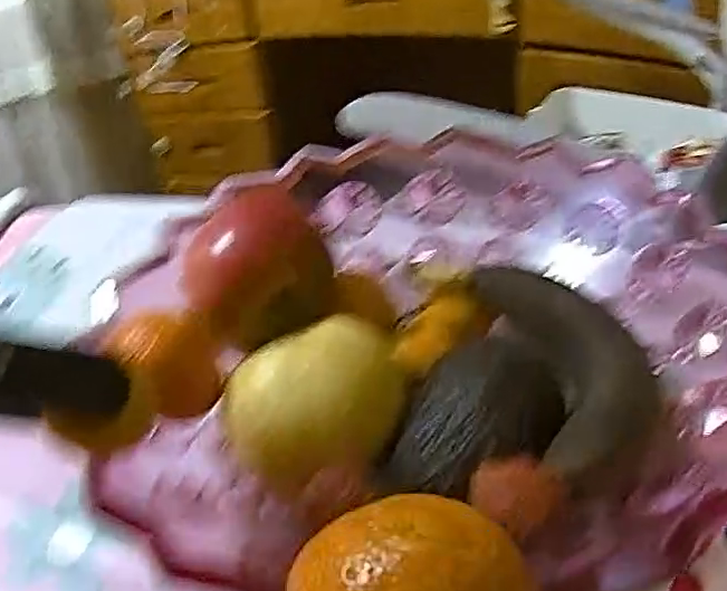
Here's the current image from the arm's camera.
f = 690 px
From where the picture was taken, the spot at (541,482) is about 0.182 meters away.
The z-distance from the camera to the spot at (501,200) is 0.338 meters.
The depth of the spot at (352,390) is 0.217 meters.
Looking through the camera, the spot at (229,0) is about 1.195 meters away.
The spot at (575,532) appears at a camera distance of 0.181 meters.
